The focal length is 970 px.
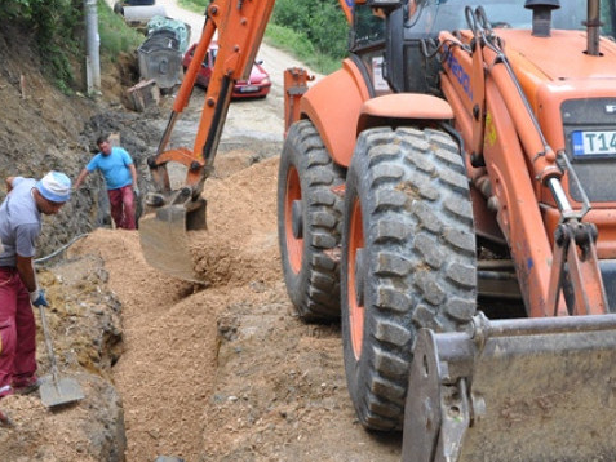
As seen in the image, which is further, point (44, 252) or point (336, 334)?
point (44, 252)

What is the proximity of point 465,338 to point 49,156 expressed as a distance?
1182cm

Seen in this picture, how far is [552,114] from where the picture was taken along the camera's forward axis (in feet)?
14.1

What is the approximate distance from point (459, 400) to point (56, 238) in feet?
32.6

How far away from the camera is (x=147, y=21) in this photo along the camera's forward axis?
95.5 ft

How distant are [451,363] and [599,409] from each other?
0.68 metres

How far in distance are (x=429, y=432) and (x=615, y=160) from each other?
1721 millimetres

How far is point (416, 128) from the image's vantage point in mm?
4918

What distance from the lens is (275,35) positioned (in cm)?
3476

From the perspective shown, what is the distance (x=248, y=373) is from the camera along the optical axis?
20.9ft

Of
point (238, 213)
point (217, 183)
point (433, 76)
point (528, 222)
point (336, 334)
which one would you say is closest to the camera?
point (528, 222)

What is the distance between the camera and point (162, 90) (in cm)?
2365

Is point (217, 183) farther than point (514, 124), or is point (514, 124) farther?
point (217, 183)

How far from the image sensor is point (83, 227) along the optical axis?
1373 cm

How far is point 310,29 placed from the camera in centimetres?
3662

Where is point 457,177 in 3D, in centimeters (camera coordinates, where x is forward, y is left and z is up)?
(444, -69, 25)

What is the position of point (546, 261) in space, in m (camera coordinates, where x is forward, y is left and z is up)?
(4.12, -1.01, -0.13)

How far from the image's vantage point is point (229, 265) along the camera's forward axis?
30.8ft

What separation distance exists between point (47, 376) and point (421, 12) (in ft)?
12.0

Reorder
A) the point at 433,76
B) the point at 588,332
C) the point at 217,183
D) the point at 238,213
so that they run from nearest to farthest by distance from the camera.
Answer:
the point at 588,332 → the point at 433,76 → the point at 238,213 → the point at 217,183

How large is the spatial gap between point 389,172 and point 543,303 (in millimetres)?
927

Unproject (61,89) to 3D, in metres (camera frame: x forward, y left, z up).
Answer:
(17.88, 4.54, 2.61)
